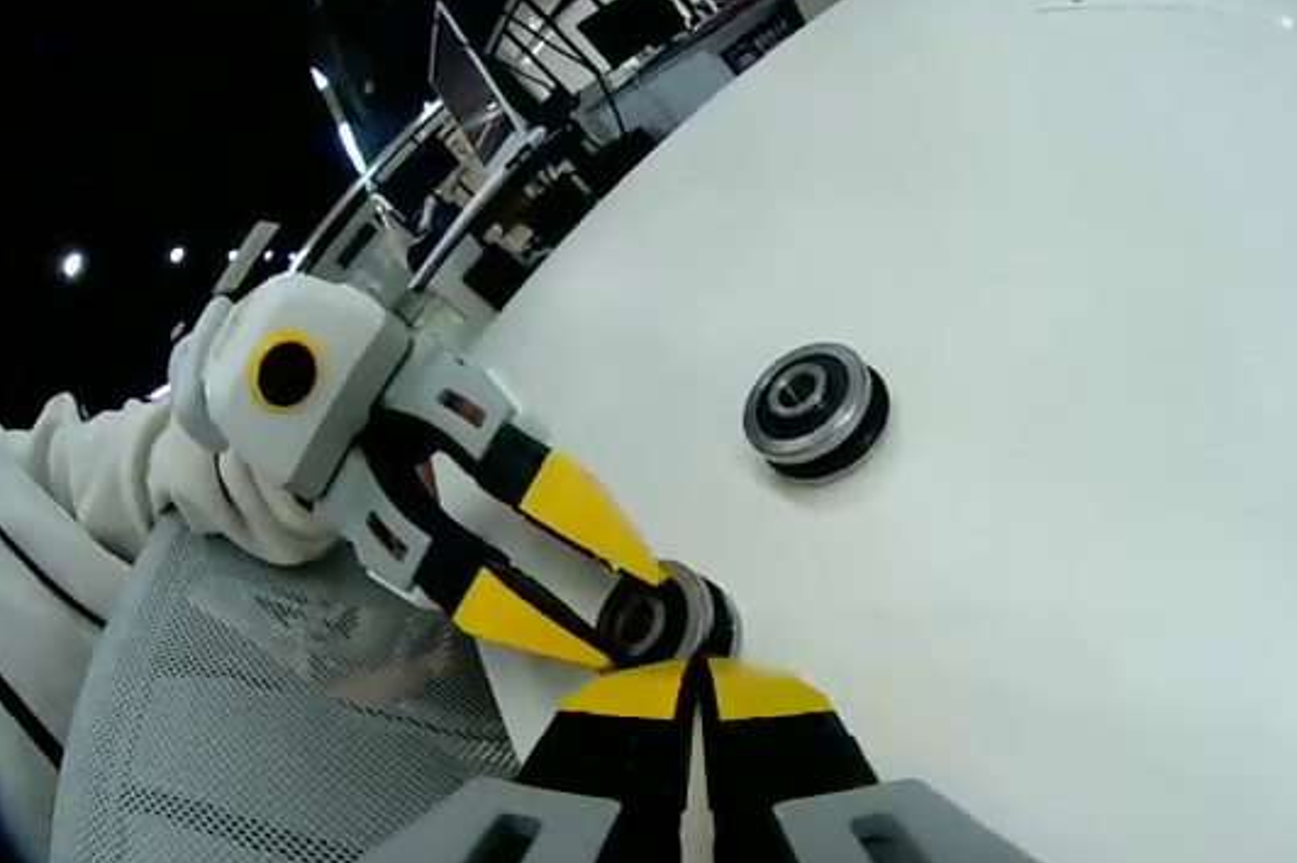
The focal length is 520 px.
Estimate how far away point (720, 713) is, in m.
0.081
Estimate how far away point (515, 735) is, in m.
0.164
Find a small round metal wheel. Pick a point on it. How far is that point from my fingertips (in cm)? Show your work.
Where the fingertips would meet: pixel (697, 654), depth ≈ 12.5 cm
Small round metal wheel: pixel (817, 410), depth ≈ 14.2 cm
Forward = object depth − fingertip depth = 14.2 − 12.5 = 1.7 cm
Right of the fingertips ≈ 3.4 cm
Down from the fingertips ≈ -6.4 cm
Total distance = √(forward² + right² + down²) = √(1.7² + 3.4² + (-6.4)²) = 7.4 cm
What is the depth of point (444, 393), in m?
0.166
